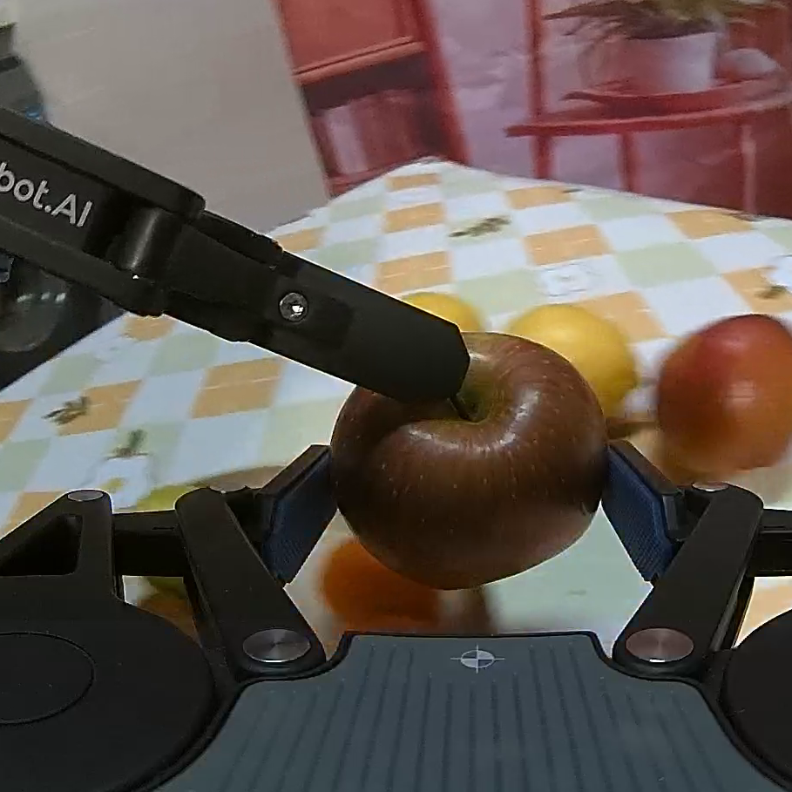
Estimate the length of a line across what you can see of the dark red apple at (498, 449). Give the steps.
Actual span: about 5.8 cm
Endpoints: (350, 524), (597, 400)
Apparent span = sqrt((597 - 350)^2 + (524 - 400)^2) = 276 px
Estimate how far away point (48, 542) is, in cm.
6.9
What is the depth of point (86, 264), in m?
0.078
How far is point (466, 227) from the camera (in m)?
0.521
